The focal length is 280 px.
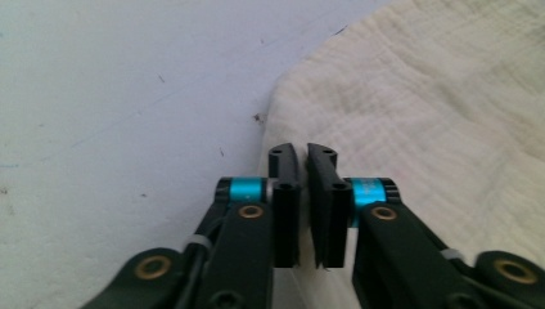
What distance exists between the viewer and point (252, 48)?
17.1cm

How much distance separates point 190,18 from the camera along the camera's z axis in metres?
0.18

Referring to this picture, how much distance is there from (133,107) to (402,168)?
13.9cm

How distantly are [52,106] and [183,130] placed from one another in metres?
0.07

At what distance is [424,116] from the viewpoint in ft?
0.52

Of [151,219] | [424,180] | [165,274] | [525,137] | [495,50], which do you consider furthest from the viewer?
[495,50]

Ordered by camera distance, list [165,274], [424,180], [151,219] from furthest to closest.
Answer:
[424,180] → [151,219] → [165,274]

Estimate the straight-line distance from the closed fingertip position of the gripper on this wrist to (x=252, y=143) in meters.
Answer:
0.04

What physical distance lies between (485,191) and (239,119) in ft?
0.43

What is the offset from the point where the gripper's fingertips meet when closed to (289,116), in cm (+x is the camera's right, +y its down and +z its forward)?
(-0.1, -2.6, 2.1)

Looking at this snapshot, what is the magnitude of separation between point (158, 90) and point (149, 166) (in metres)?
0.04

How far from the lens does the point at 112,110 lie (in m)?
0.14

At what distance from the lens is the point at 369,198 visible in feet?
0.26

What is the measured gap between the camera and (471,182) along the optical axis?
0.14m

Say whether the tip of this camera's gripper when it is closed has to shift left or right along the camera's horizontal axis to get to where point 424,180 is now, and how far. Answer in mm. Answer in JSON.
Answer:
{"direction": "right", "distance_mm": 67}

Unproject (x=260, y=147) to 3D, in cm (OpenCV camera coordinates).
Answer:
(-0.6, -0.3, 13.6)

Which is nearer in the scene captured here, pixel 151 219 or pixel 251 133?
pixel 151 219

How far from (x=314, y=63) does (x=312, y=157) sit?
0.09 metres

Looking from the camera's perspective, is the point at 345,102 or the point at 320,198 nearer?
the point at 320,198

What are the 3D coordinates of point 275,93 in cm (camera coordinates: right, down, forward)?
(0.2, -3.3, 15.2)

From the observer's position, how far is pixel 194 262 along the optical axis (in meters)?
0.06

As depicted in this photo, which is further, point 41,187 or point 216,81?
point 216,81

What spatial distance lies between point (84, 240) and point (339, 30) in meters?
0.18

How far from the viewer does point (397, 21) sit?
19.4 cm

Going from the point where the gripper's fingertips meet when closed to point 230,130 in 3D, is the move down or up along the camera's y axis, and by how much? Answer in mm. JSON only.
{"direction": "up", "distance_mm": 20}

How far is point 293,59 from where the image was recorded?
0.556 feet

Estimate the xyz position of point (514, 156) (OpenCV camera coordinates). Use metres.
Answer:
(0.134, 0.001, 0.153)
